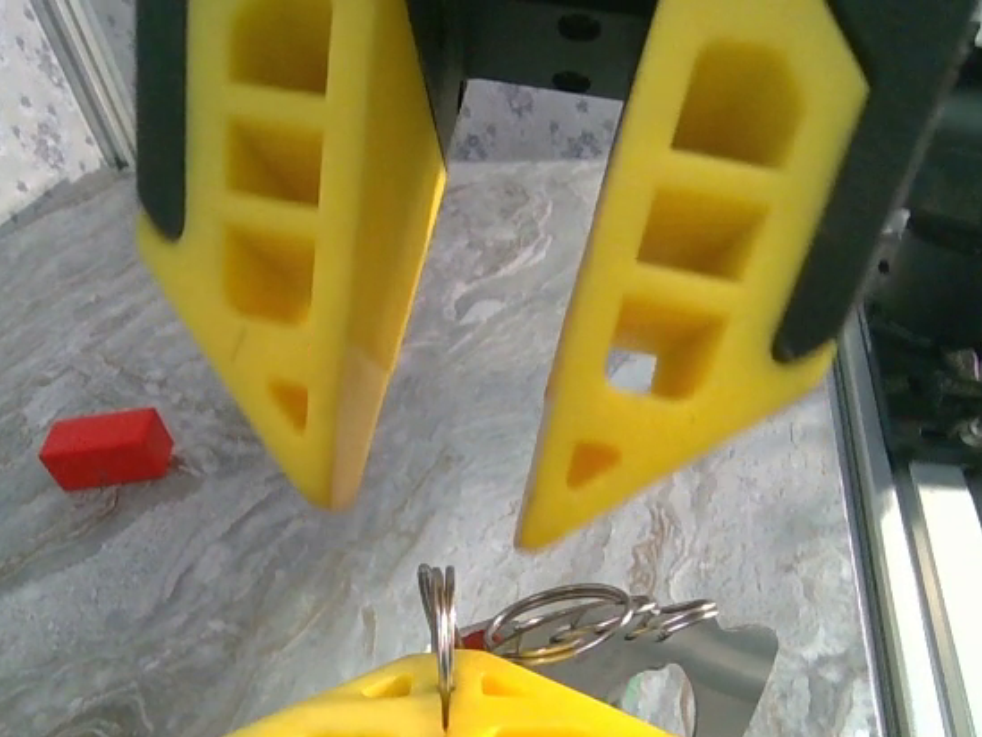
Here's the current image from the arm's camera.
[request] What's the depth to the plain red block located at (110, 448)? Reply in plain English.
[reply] From the lens, the plain red block located at (110, 448) is about 38 centimetres away.
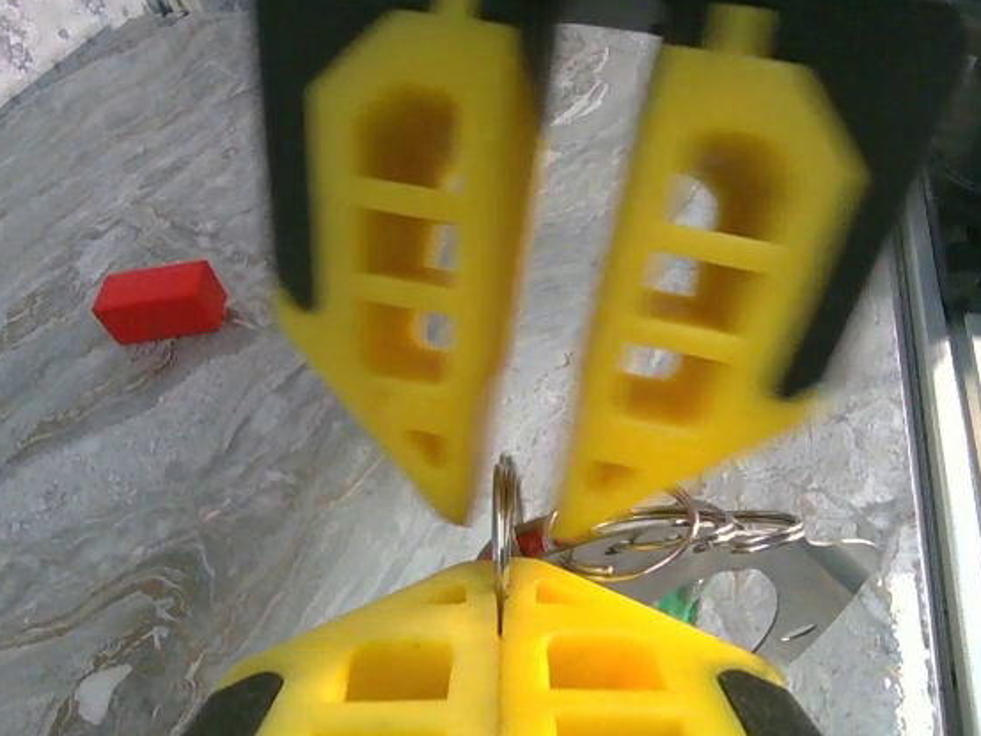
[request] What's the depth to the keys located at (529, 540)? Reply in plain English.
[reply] From the lens, the keys located at (529, 540) is about 10 centimetres away.
